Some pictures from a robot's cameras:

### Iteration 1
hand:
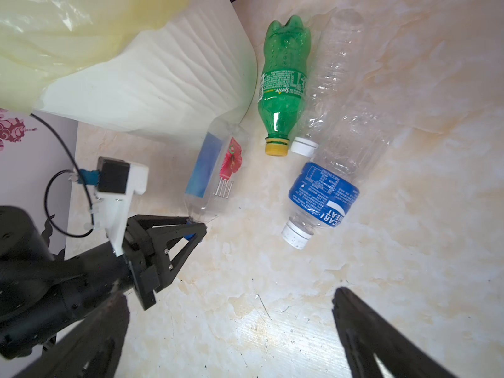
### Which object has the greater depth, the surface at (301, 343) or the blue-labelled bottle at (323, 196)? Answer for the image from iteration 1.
surface at (301, 343)


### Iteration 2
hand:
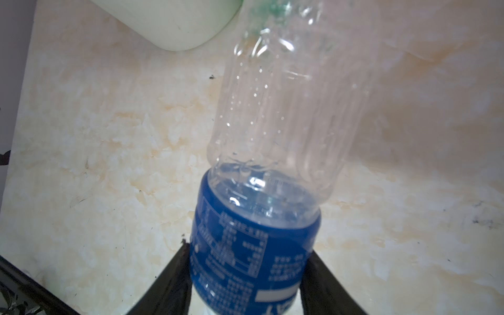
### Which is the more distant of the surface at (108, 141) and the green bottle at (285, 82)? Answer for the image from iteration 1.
surface at (108, 141)


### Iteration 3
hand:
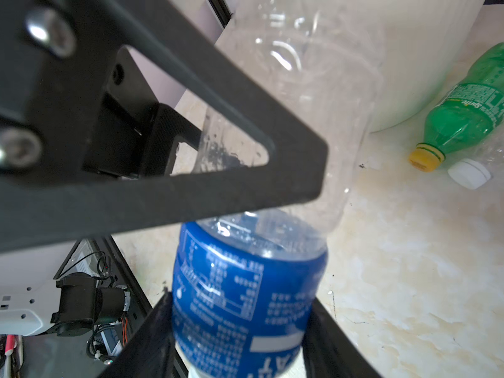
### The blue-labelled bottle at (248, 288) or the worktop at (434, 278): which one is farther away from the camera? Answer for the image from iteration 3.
worktop

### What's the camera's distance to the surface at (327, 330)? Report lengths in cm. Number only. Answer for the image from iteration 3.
7.1

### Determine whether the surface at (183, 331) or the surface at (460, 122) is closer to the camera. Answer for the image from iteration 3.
surface at (183, 331)

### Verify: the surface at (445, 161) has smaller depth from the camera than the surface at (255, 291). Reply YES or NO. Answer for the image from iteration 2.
NO

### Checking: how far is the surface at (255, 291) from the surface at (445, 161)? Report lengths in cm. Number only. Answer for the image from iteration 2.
21.9

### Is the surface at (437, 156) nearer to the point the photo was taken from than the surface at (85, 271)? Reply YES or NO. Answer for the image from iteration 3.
YES

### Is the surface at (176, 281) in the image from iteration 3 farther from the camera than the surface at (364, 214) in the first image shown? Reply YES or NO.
NO

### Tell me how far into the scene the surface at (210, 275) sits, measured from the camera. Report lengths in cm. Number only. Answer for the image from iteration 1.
34.8

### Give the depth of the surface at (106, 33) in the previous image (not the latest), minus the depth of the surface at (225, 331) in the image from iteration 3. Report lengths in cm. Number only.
27.9

